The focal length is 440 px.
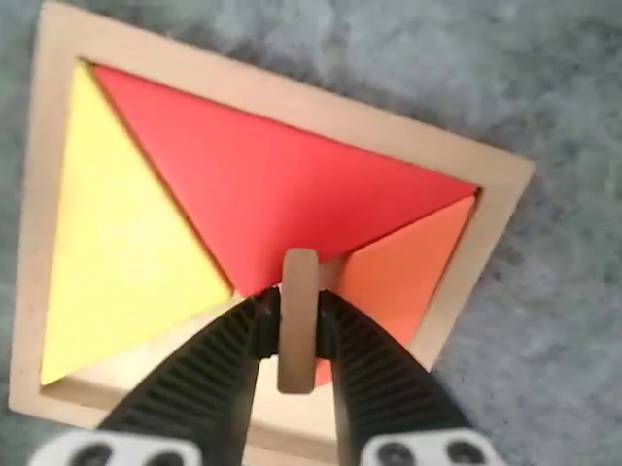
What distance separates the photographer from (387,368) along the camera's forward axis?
0.095 meters

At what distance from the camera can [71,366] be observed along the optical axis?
5.47 inches

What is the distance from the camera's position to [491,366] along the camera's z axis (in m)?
0.147

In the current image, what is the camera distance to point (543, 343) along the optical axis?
0.142 meters

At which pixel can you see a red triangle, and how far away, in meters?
(283, 185), 0.117 meters

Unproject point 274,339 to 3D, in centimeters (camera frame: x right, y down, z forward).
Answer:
(-0.8, 2.9, 11.6)

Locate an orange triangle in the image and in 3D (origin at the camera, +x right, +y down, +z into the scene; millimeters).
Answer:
[398, 273], at (27, 13, 127)

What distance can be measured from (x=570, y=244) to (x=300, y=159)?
0.272 ft

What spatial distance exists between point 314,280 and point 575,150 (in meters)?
0.078

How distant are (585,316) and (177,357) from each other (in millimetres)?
122

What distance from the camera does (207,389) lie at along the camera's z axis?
0.088 m

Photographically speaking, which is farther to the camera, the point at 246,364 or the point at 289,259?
the point at 289,259

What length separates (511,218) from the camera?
0.418ft

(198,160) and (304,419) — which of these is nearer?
(198,160)

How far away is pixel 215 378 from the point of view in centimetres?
9.2

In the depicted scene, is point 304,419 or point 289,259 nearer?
point 289,259

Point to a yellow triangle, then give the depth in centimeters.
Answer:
[118, 244], 12.3 centimeters

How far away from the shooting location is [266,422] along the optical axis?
15.9 centimetres

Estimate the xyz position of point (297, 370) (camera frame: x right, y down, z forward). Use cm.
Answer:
(-0.2, 3.6, 11.2)

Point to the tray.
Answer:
[491,177]

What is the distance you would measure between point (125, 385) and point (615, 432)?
17.2 centimetres
